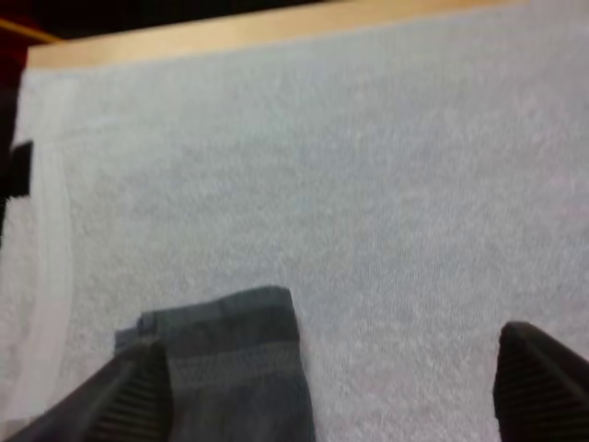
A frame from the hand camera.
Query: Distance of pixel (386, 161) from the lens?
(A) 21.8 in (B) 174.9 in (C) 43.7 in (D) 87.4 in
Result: A
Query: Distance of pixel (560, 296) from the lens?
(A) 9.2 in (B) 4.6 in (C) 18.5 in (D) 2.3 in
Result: C
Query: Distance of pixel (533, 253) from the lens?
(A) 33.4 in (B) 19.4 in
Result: B
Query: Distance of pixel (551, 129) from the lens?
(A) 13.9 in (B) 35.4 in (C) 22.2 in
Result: C
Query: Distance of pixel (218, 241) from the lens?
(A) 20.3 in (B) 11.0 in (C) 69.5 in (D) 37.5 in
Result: A
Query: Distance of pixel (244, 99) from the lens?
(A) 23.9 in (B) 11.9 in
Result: A
